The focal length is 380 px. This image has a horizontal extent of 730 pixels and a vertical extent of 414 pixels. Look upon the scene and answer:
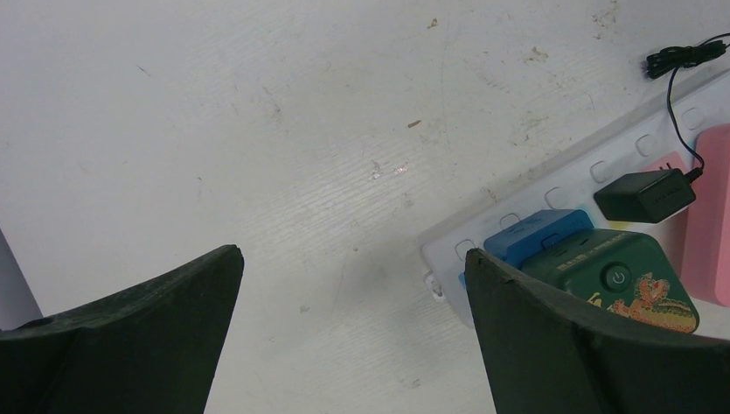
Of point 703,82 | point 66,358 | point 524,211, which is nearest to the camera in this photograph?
point 66,358

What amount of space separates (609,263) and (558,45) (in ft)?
0.766

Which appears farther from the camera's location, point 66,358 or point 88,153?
point 88,153

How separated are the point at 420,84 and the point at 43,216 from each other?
1.242ft

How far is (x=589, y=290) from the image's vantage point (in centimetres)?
18.7

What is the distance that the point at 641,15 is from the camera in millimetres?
333

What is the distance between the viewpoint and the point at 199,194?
35.0 centimetres

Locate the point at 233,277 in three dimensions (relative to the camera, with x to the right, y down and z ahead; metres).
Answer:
(-0.049, 0.026, 0.142)

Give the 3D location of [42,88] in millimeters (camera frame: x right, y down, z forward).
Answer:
(-310, -113, 361)

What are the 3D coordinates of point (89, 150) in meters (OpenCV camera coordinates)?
(-0.262, -0.053, 0.357)

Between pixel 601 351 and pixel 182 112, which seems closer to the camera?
pixel 601 351

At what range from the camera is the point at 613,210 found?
0.937 ft

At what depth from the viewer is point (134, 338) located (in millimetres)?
80

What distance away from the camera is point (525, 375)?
9.2 cm

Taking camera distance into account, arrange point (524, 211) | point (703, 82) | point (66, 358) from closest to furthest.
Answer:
point (66, 358), point (524, 211), point (703, 82)

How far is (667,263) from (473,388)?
20.6 centimetres

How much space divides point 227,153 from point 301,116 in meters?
0.076

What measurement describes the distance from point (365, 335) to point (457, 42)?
0.908 feet

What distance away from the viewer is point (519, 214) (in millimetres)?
305

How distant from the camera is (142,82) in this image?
355mm

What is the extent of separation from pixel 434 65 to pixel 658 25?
20.0cm

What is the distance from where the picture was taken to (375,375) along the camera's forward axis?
1.110 ft

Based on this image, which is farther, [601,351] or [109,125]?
[109,125]
